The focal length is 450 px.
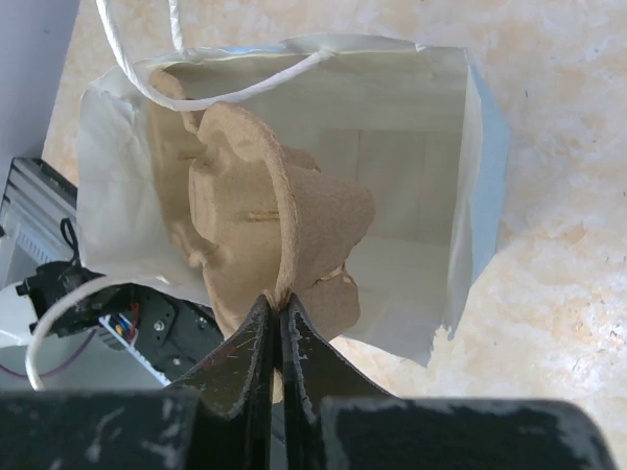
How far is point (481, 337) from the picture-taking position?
434 millimetres

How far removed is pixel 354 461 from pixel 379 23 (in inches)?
18.49

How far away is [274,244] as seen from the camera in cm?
19.9

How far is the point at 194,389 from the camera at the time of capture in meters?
0.074

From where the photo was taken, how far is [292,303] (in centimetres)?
13.0

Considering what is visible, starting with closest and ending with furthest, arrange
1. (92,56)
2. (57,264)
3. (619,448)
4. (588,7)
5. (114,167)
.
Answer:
(114,167) < (588,7) < (619,448) < (57,264) < (92,56)

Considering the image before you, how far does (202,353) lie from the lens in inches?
22.98

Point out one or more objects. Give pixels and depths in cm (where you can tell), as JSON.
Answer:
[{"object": "bag", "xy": [475, 163]}, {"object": "carrier", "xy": [251, 205], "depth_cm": 19.8}]

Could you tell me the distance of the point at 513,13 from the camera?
39.2 centimetres

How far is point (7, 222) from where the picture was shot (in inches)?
29.28

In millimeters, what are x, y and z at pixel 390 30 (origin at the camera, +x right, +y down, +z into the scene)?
(73, -196, 438)

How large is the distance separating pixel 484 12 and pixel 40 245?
0.704m

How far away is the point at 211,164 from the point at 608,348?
37.2 centimetres

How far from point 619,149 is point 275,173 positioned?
34.8 centimetres

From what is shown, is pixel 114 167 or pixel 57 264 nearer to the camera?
pixel 114 167

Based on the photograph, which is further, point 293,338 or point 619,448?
point 619,448

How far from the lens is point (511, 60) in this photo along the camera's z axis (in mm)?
396

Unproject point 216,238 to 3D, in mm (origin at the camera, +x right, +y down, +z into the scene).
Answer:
(-46, 2, 212)
